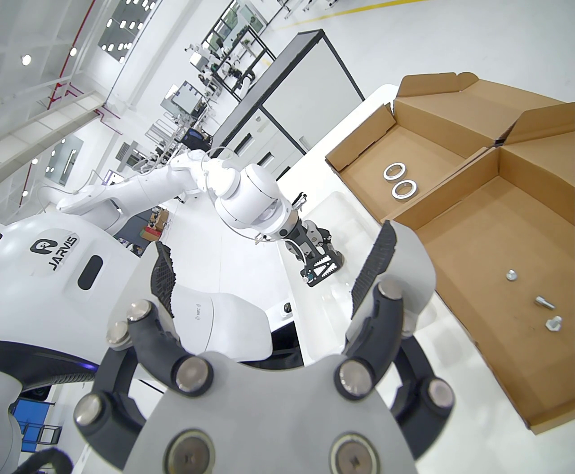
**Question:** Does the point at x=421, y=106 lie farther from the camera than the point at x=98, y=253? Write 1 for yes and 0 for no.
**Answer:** 1

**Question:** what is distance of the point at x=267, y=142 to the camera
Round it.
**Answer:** I'd estimate 103 centimeters.

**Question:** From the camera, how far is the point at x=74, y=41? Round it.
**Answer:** Close to 411 centimeters.

